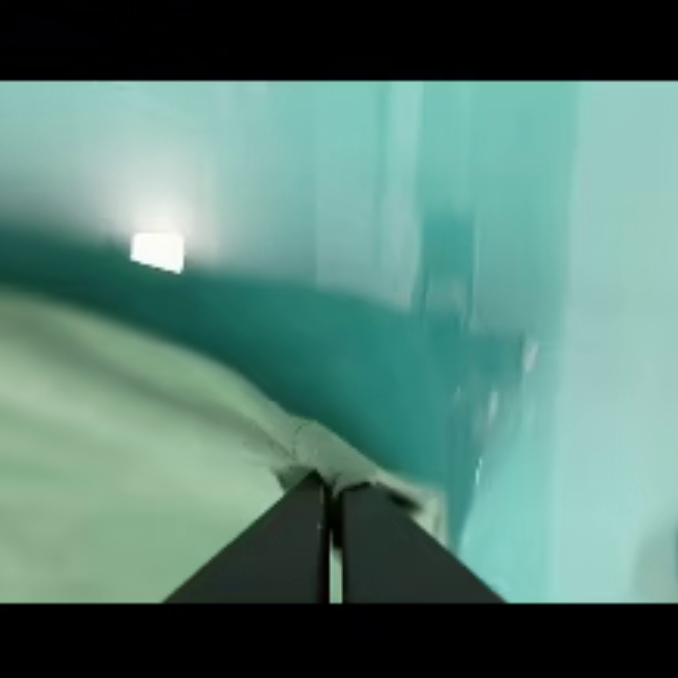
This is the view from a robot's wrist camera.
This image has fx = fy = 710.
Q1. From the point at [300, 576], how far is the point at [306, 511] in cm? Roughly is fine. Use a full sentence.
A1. The actual distance between the point at [300, 576] and the point at [306, 511] is close to 3 centimeters.

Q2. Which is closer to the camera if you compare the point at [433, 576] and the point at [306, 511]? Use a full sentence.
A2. Comparing the point at [433, 576] with the point at [306, 511], the nearer to the camera is the point at [433, 576].

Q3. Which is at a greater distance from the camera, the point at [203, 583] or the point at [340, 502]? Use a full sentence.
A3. Of the point at [203, 583] and the point at [340, 502], the one with the larger depth is the point at [340, 502].

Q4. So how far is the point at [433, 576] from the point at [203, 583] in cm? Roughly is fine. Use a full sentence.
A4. The straight-line distance between the point at [433, 576] and the point at [203, 583] is 4 centimeters.

